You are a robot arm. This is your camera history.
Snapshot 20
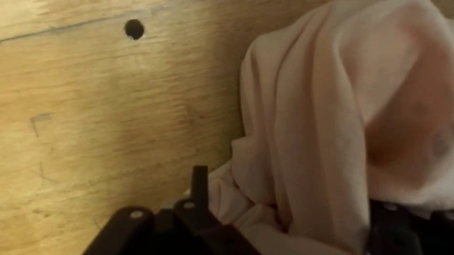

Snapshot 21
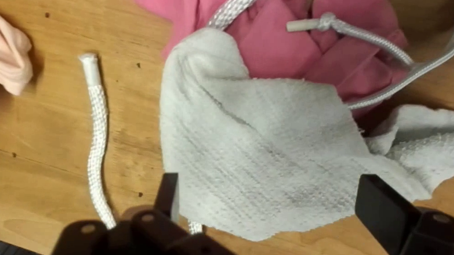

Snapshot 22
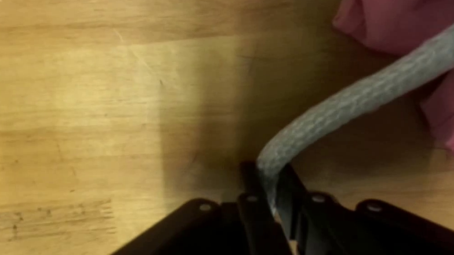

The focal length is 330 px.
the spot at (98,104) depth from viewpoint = 16 centimetres.
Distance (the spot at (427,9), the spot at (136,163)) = 14 centimetres.
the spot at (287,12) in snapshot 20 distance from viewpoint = 17 centimetres.
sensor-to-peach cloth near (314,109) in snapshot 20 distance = 12 centimetres.
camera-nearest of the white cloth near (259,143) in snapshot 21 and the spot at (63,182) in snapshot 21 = The white cloth near (259,143) in snapshot 21.
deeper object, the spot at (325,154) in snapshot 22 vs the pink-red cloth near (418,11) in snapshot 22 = The spot at (325,154) in snapshot 22.
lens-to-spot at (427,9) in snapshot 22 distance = 14 centimetres.
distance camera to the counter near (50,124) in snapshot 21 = 34 centimetres.
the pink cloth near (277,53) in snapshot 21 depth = 25 centimetres.
